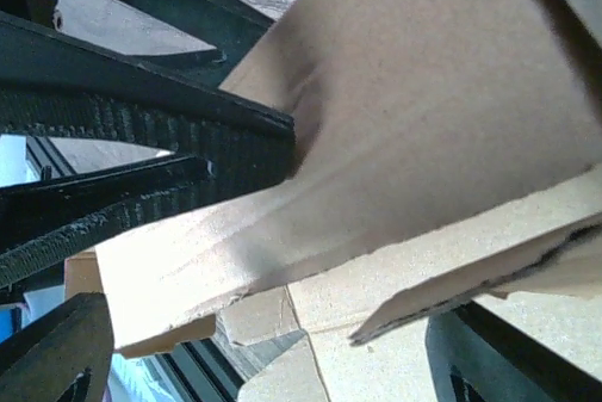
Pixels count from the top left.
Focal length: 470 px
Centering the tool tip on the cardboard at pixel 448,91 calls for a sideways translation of 0.023 m to the right.
